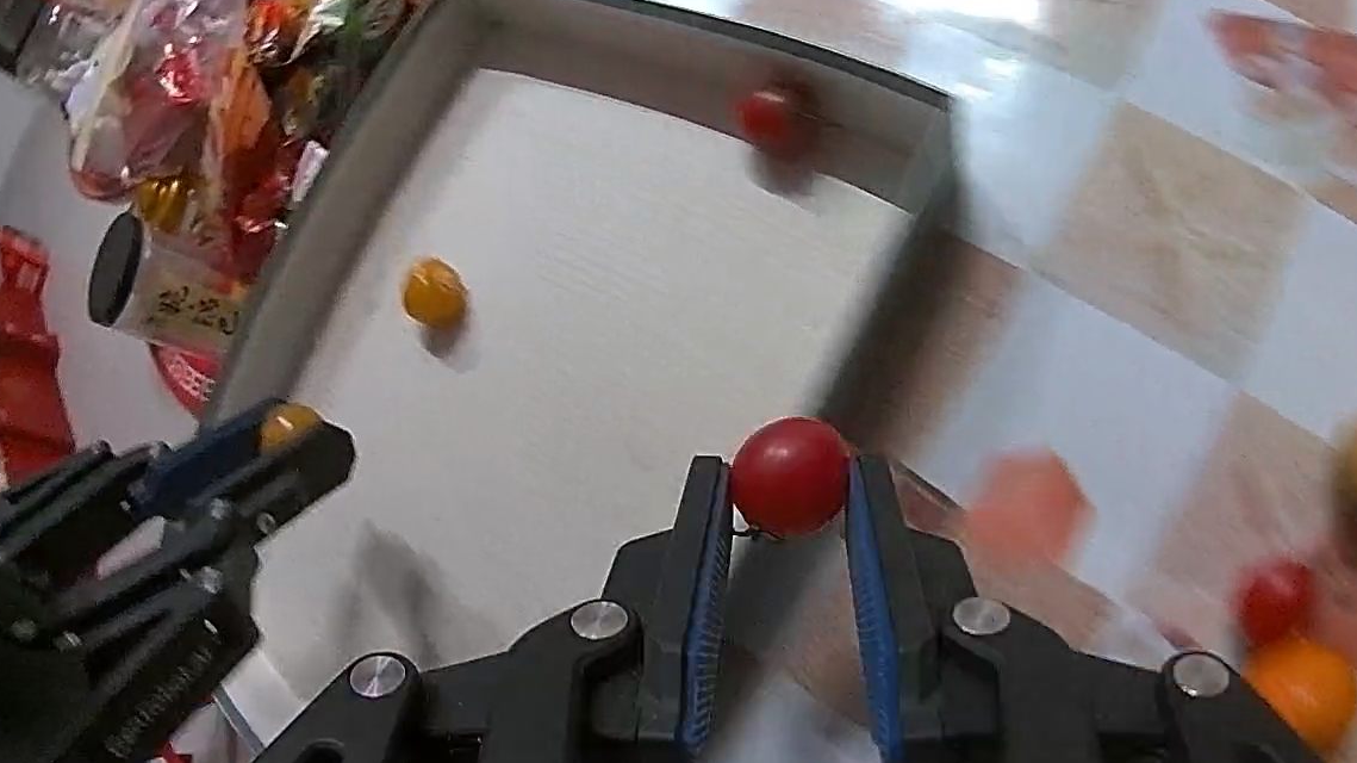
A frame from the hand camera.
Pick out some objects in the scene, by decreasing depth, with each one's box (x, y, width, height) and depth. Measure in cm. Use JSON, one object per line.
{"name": "brown round fruit", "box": [402, 258, 66, 72], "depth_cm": 22.1}
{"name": "brown round fruit", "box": [259, 402, 63, 51], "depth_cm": 17.0}

